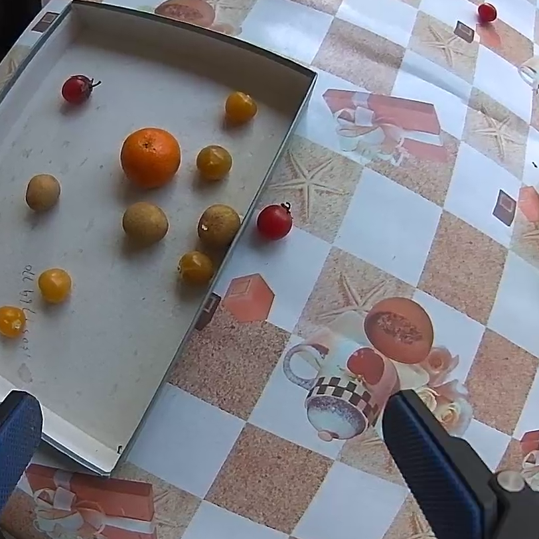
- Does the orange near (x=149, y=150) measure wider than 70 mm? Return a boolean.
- false
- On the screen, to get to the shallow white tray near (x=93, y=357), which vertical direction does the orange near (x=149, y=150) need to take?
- down
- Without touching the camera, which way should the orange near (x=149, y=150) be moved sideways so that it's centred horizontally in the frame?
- right
